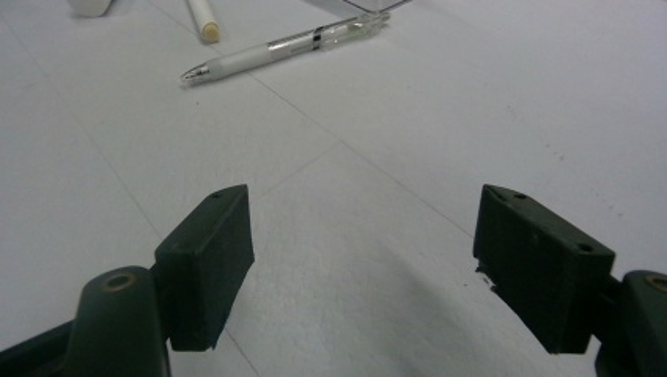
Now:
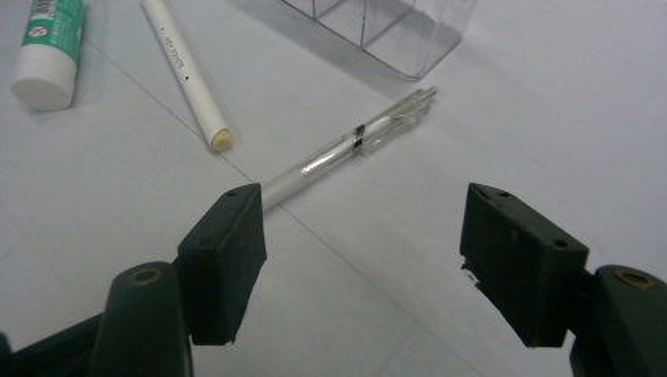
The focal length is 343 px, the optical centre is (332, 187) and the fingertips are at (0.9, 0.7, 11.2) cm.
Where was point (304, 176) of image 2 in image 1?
[270, 53]
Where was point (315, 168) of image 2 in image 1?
[280, 49]
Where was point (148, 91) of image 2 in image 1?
[164, 11]
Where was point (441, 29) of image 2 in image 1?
out of view
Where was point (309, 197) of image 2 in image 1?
[272, 70]
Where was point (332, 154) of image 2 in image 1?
[295, 42]
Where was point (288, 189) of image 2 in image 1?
[255, 61]
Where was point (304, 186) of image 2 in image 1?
[270, 61]
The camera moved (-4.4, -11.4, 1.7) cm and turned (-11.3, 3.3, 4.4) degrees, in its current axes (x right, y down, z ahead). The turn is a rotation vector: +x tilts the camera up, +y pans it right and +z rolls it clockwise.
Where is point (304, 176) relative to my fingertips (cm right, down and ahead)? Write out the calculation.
In image 1: (270, 53)
Lens distortion: small
With the camera's turn undone = (270, 53) rotated by (11.3, -3.3, -4.4) degrees = (227, -28)
Shift in y = -28 - 176 = -204 px
Pixels from centre = -28 - 187 = -215 px
Depth = (focal length × move down - pixels from centre × move ahead) / shift = (343 × (-11.4) - (-215) × 1.7) / (-204) = (-3910.2 - (-365.5)) / (-204) = -3544.7 / (-204) = 17.4 cm
Right of the camera = (x - centre x) × depth / focal length = (304 - 332) × 17.4 / 343 = -1.4 cm
Down from the camera = (y - centre y) × depth / focal length = (176 - 187) × 17.4 / 343 = -0.6 cm
From the fingertips = (right, down, depth) - fingertips = (-1.4, -0.6, 17.4) - (0.9, 0.7, 11.2) = (-2.3, -1.3, 6.2) cm
Between the fingers? no
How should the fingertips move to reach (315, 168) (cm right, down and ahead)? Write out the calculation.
In image 1: (280, 49)
Lens distortion: small
With the camera's turn undone = (280, 49) rotated by (11.3, -3.3, -4.4) degrees = (238, -34)
Shift in y = -34 - 168 = -202 px
Pixels from centre = -34 - 187 = -221 px
Depth = (focal length × move down - pixels from centre × move ahead) / shift = (343 × (-11.4) - (-221) × 1.7) / (-202) = (-3910.2 - (-375.7)) / (-202) = -3534.5 / (-202) = 17.5 cm
Right of the camera = (x - centre x) × depth / focal length = (315 - 332) × 17.5 / 343 = -0.9 cm
Down from the camera = (y - centre y) × depth / focal length = (168 - 187) × 17.5 / 343 = -1.0 cm
From the fingertips = (right, down, depth) - fingertips = (-0.9, -1.0, 17.5) - (0.9, 0.7, 11.2) = (-1.8, -1.7, 6.3) cm
Between the fingers? no
